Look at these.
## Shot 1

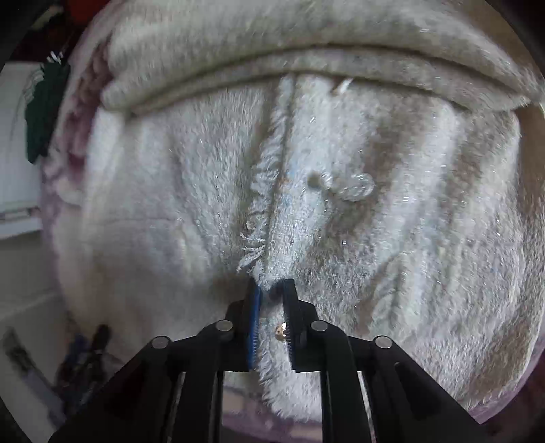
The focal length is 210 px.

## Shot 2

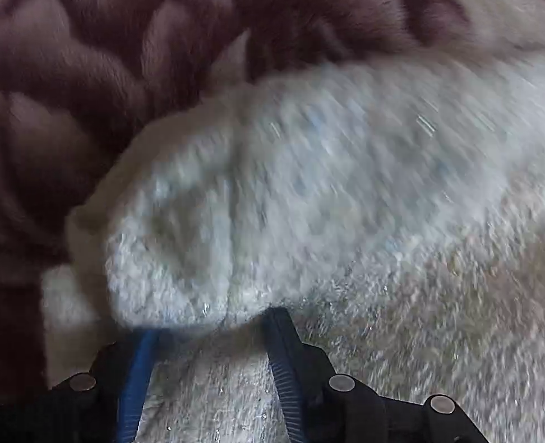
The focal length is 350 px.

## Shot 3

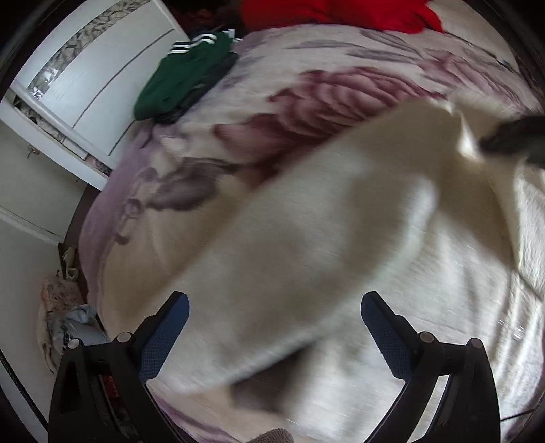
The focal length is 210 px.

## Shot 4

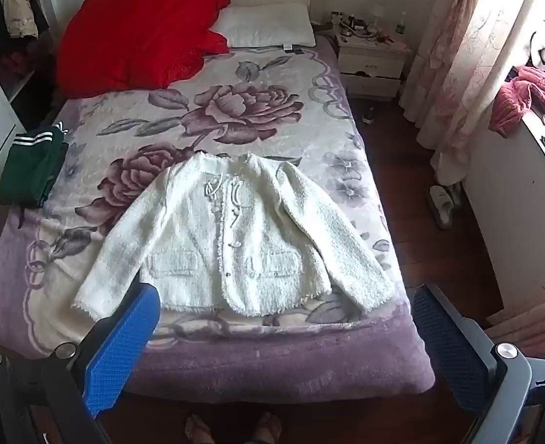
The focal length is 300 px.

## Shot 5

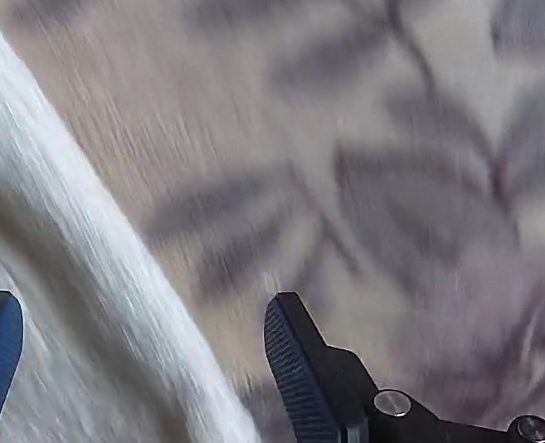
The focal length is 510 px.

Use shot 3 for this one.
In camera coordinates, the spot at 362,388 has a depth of 134 mm.
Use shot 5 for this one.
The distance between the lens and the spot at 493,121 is 217 mm.
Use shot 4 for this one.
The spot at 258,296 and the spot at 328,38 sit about 1635 mm from each other.
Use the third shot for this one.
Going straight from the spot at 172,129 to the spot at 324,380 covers 549 mm.
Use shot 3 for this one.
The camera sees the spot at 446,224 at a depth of 157 mm.
